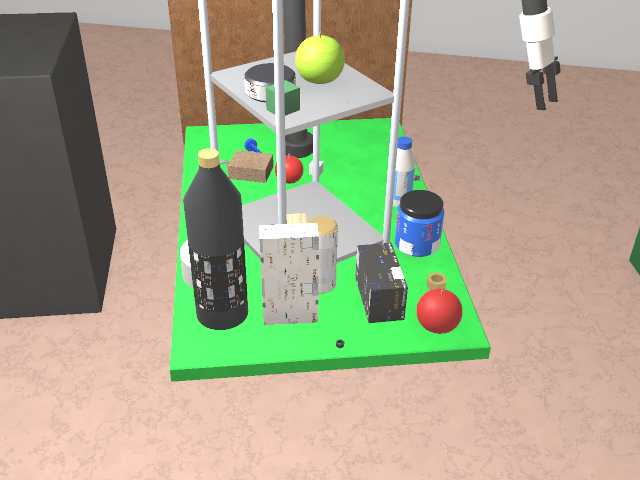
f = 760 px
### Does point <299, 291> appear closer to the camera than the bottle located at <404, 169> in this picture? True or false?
True

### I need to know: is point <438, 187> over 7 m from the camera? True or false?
False

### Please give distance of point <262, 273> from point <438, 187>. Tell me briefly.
Somewhere around 2.10 m.

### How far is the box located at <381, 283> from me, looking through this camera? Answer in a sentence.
The depth is 1.25 m.

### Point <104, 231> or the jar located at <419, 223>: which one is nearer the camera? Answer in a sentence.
The jar located at <419, 223> is closer to the camera.

